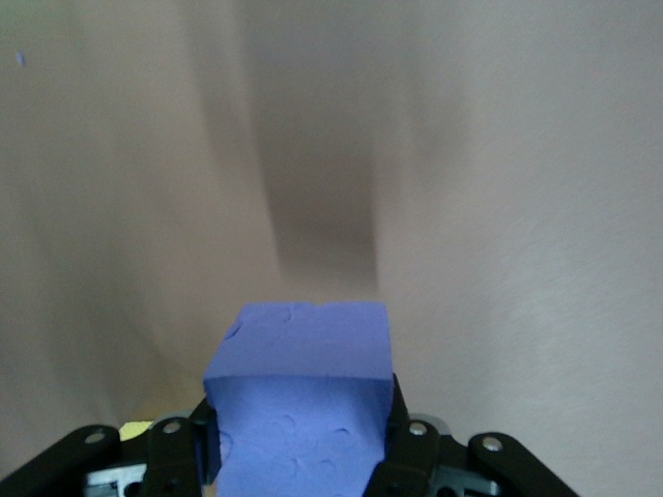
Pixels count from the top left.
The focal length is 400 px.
<question>What distance separates the point at <329, 463> from the camera? Tell me briefly.</question>
<answer>Around 13 cm.</answer>
<question>What distance separates the cube at <300, 404> from the camera? Tell me briefly.</question>
<answer>Around 12 cm.</answer>
<question>What distance separates the point at <122, 34> from the camera? Tell me briefly.</question>
<answer>Around 24 cm.</answer>
<question>What distance separates the point at <149, 205> from the camera? Tell me briefly.</question>
<answer>Around 28 cm.</answer>
<question>What distance separates the point at <513, 64> from the camera? Tell me briefly.</question>
<answer>Around 19 cm.</answer>
